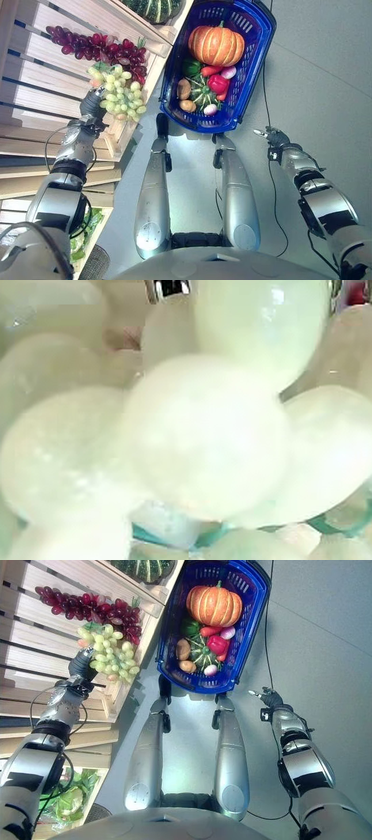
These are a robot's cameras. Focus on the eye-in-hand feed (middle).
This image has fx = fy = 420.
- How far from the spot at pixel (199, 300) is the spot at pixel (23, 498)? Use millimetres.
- Somewhere around 48 mm.
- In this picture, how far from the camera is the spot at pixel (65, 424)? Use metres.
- Looks like 0.086 m.
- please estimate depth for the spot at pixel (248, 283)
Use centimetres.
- That's 6.9 cm.
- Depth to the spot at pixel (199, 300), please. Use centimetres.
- Its depth is about 7.7 cm.
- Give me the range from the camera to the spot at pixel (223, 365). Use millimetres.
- It's about 74 mm away.
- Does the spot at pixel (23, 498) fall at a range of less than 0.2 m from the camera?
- yes
